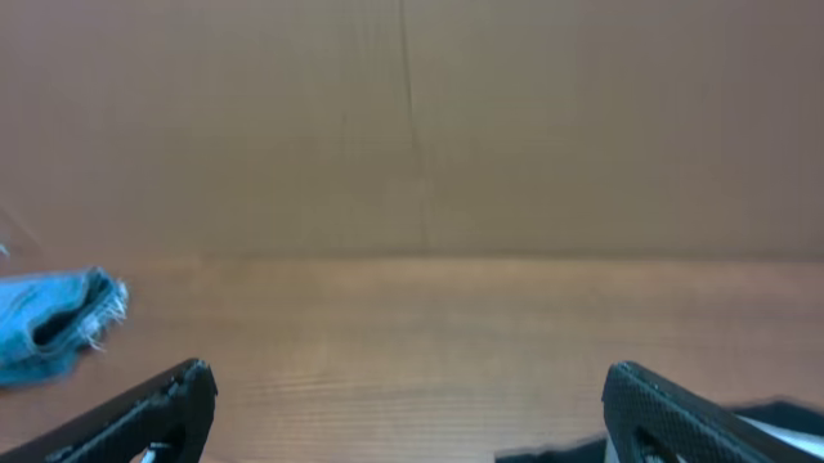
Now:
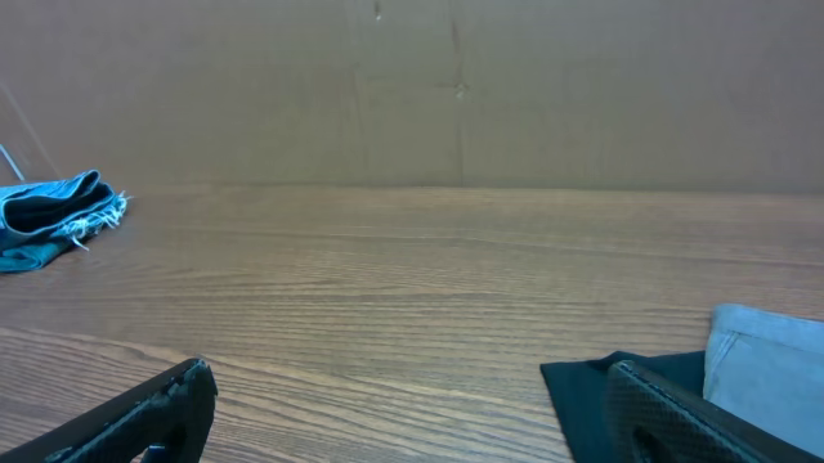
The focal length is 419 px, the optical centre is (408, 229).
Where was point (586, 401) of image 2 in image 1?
out of view
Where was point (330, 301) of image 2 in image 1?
[330, 402]
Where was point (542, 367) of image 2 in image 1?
[496, 460]
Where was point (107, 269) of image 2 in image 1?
[129, 373]
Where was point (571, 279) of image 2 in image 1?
[518, 367]
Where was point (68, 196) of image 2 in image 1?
[79, 304]
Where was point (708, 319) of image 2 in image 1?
hidden
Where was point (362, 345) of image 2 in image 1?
[361, 447]
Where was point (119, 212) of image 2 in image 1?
[123, 305]
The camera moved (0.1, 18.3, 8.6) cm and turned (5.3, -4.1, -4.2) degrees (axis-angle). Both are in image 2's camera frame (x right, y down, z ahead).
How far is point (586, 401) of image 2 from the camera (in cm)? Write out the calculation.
Match in image 1: out of view, so can't triangulate
Depth ≈ 28.4 cm
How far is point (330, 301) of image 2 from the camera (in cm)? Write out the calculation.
Match in image 1: (330, 402)
Lens distortion: small
Without the rotation = (330, 402) rotated by (-5.3, 4.1, 4.2) degrees = (344, 441)
Parallax in y = 441 − 301 = 140 px
Pixels from centre = 441 − 229 = 212 px
Depth = (focal length × move down − pixels from centre × move ahead) / parallax = (419 × 18.3 − 212 × 8.6) / 140 = (7667.7 − 1823.2) / 140 = 5844.5 / 140 = 41.7 cm
